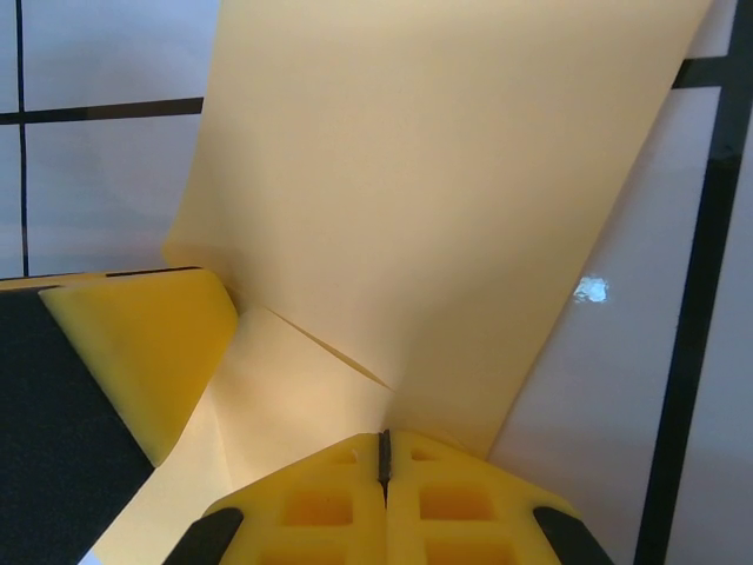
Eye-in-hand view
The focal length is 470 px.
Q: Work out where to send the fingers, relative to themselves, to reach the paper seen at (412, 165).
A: 5 millimetres to the right, 54 millimetres up and 21 millimetres forward to get there.
